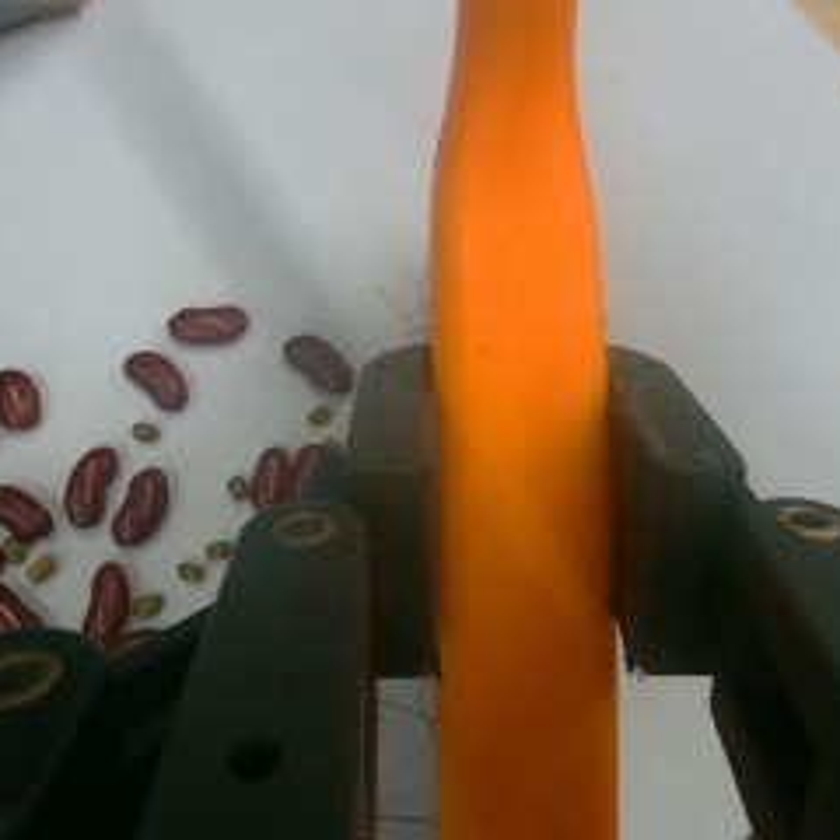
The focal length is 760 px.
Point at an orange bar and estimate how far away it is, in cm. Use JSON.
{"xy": [523, 736], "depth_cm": 8.1}
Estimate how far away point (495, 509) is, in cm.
8.3
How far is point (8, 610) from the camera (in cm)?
14.7
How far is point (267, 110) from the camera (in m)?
0.191
